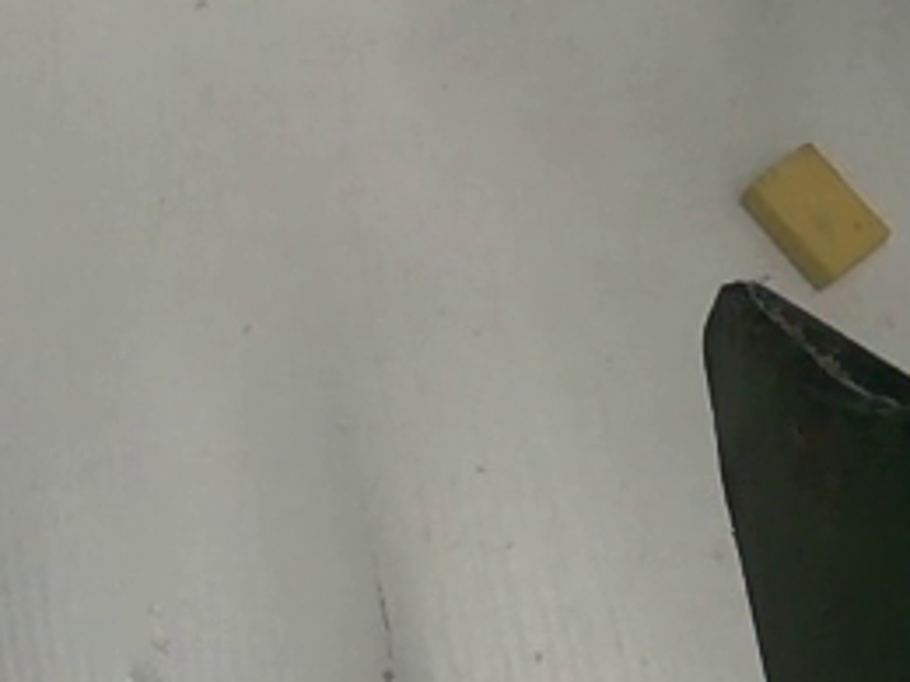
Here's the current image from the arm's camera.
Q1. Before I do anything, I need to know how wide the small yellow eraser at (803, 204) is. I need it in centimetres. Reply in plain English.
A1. Approximately 3.2 centimeters.

